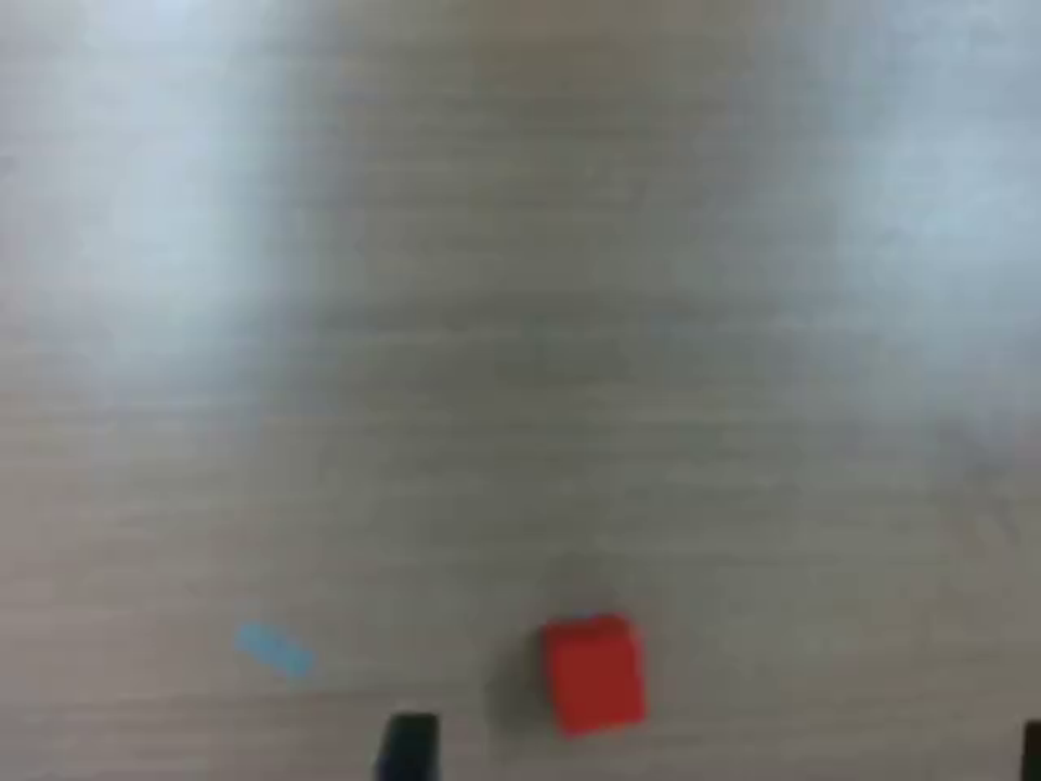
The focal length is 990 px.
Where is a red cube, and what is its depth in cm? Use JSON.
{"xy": [594, 671], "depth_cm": 28.3}
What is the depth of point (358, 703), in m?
0.299
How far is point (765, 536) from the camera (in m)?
0.313
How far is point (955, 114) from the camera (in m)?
0.321
